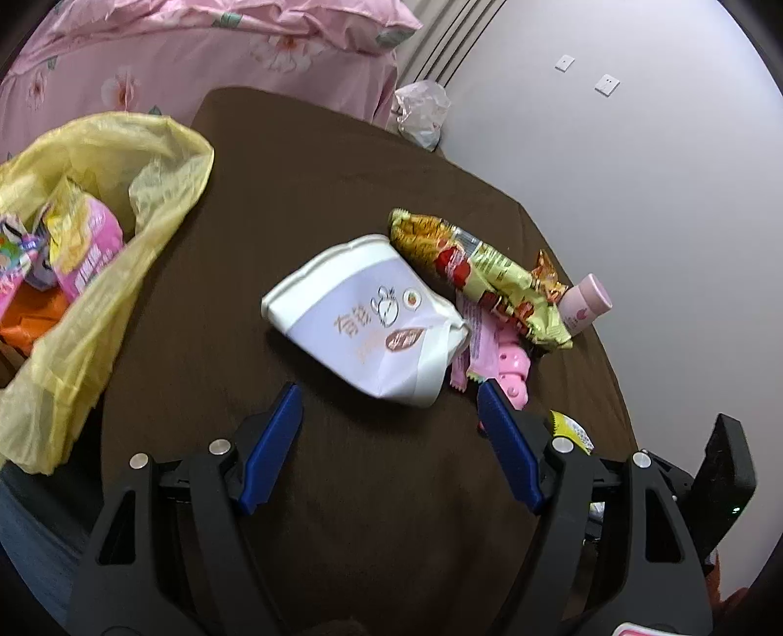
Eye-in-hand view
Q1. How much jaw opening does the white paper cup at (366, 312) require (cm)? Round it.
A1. 8 cm.

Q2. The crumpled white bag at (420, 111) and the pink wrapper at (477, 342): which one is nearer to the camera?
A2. The pink wrapper.

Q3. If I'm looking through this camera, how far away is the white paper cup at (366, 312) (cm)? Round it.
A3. 14 cm.

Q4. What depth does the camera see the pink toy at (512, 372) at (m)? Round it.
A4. 0.17 m.

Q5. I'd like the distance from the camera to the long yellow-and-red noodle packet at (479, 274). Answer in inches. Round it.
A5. 7 in.

